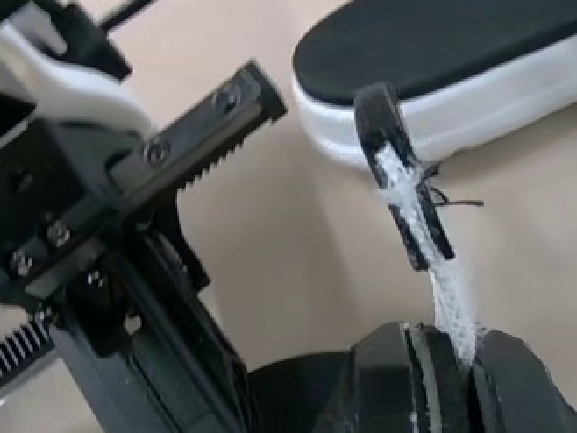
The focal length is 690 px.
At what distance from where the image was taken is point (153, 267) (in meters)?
0.163

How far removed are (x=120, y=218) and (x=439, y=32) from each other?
120 millimetres

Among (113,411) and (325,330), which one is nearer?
(113,411)

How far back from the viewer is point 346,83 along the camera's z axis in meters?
0.217

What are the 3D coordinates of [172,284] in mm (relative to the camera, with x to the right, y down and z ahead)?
(-26, 16, 162)

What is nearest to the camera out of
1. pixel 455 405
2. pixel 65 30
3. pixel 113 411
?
pixel 455 405

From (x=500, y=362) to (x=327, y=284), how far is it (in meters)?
0.134

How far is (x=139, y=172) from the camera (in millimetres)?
160

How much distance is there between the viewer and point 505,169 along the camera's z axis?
0.213 meters

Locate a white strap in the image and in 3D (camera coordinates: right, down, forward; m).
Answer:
(416, 212), at (0.014, 0.000, 0.077)

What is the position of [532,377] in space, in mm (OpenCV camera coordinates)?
(26, 17, 71)

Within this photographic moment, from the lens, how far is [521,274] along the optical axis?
0.611 feet

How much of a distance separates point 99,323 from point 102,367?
0.010 m

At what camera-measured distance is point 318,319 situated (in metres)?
0.199

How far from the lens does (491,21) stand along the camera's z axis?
0.213m

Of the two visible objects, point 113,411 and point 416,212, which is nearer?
point 416,212

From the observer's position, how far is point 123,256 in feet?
0.531
